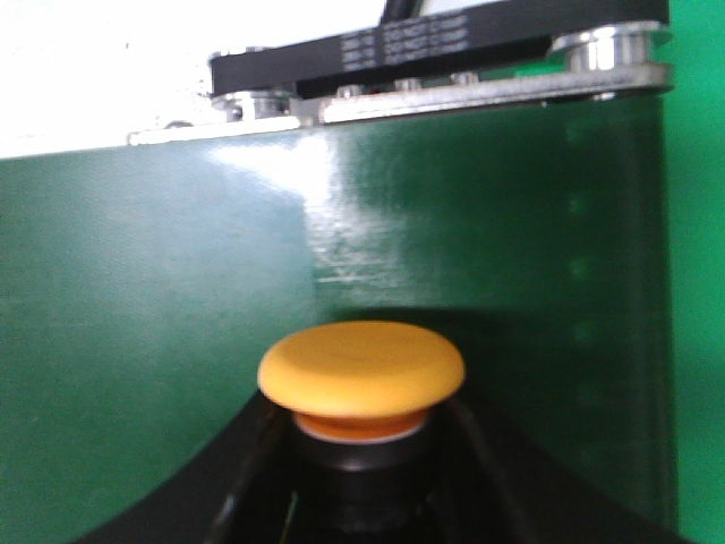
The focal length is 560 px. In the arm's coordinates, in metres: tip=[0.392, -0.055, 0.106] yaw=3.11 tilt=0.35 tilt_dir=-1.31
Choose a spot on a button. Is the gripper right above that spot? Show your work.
Button: at (360, 368)
Spot straight below the gripper: (373, 412)
Error right in the image ≈ 0.002 m
Error up in the image ≈ 0.014 m
Image right, in the arm's axes = (cos(yaw), sin(yaw)) = (cos(3.11), sin(3.11)) = (-1.000, 0.032)
Image up, in the arm's axes = (-sin(yaw), cos(yaw)) = (-0.032, -1.000)
Move = error right · image right + error up · image up = 0.002 · (-1.000, 0.032) + 0.014 · (-0.032, -1.000) = (-0.002, -0.014) m
New position = tip + move = (0.392, -0.055) + (-0.002, -0.014) = (0.390, -0.069) m
Length of the move = √((-0.002)² + (-0.014)²) = 0.014 m
Lined up (within 0.02 m)? 0.014 < 0.02, so yes
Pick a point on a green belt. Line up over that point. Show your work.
Green belt: at (136, 283)
Spot straight below the gripper: (373, 412)
Error right in the image ≈ -0.061 m
Error up in the image ≈ 0.026 m
Image right, in the arm's axes = (cos(yaw), sin(yaw)) = (cos(3.11), sin(3.11)) = (-1.000, 0.032)
Image up, in the arm's axes = (-sin(yaw), cos(yaw)) = (-0.032, -1.000)
Move = error right · image right + error up · image up = -0.061 · (-1.000, 0.032) + 0.026 · (-0.032, -1.000) = (0.060, -0.028) m
New position = tip + move = (0.392, -0.055) + (0.060, -0.028) = (0.452, -0.083) m
Length of the move = √(0.060² + (-0.028)²) = 0.066 m
Lined up to begin with (within 0.02 m)? 0.066 ≥ 0.02, so no
